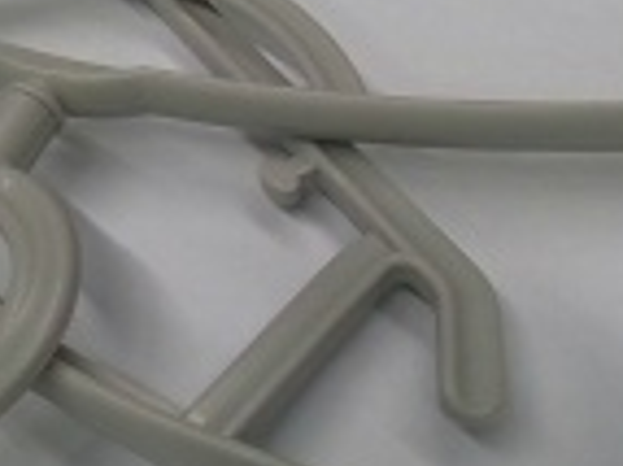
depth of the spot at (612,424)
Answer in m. roughly 0.157 metres
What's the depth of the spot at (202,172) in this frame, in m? roughly 0.193 metres
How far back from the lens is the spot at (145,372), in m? roughly 0.164 metres
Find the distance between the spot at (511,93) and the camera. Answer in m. roughly 0.205 metres
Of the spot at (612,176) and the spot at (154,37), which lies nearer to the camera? the spot at (612,176)
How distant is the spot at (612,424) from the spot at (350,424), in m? roughly 0.042 metres
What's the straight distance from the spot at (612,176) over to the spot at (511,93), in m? roughly 0.028 metres
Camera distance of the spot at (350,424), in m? roughly 0.158 metres
